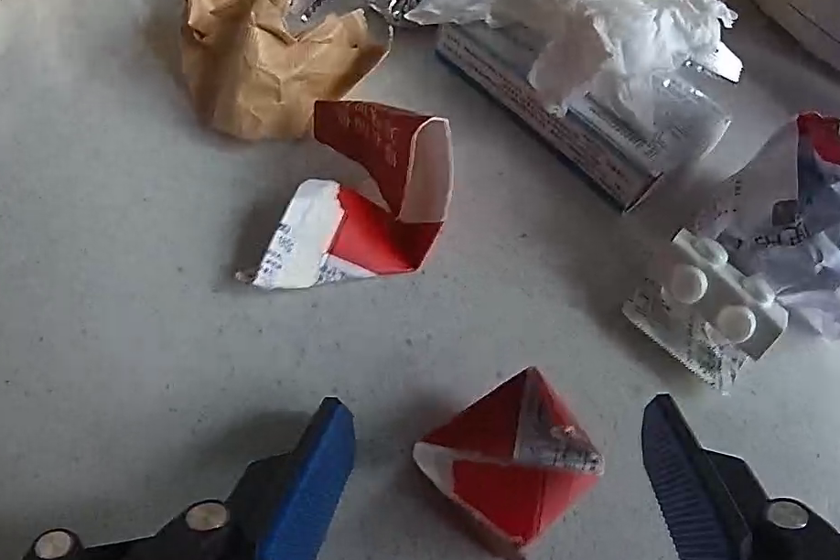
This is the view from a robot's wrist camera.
Q: How far away does the torn red-and-white carton @ <512, 460> sit from the point where this was shot? Round it.
A: about 0.12 metres
Q: To pick up the torn red-and-white carton @ <512, 460>, how wide is it across? Round it.
A: about 0.03 metres
